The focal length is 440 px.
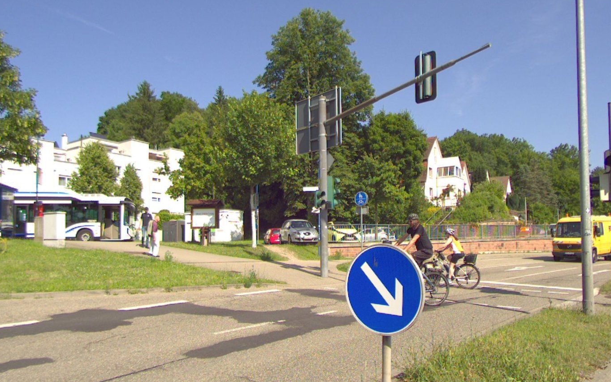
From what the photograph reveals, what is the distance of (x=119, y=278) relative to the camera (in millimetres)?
11622

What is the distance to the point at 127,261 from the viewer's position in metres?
14.7

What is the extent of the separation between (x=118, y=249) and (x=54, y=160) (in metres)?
41.8

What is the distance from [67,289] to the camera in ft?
33.4

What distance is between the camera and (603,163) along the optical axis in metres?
10.2

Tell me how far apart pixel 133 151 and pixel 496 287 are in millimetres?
55502

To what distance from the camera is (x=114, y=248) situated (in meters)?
19.1

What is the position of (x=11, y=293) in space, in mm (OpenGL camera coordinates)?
(-6788, -2268, -9866)

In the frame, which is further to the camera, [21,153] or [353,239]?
[353,239]

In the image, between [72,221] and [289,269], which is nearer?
[289,269]

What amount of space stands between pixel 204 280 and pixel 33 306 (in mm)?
4337

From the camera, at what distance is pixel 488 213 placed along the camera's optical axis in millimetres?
46532

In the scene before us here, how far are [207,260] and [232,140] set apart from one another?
6.68 metres

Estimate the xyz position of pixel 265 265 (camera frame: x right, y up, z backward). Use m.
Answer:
(-1.55, -2.75, -16.76)

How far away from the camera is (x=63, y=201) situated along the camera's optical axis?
25.3 meters

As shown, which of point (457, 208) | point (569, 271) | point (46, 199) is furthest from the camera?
point (457, 208)

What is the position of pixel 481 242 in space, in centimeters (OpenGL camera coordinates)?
(1355, -388, -3426)

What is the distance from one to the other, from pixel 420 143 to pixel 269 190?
16891mm

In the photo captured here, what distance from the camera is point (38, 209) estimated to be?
21059 millimetres

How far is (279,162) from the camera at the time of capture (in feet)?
69.1

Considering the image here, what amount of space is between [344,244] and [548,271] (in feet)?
34.1

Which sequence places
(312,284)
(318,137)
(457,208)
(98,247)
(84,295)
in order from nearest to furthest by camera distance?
(84,295), (312,284), (318,137), (98,247), (457,208)

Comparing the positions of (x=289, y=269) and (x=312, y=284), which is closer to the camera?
(x=312, y=284)
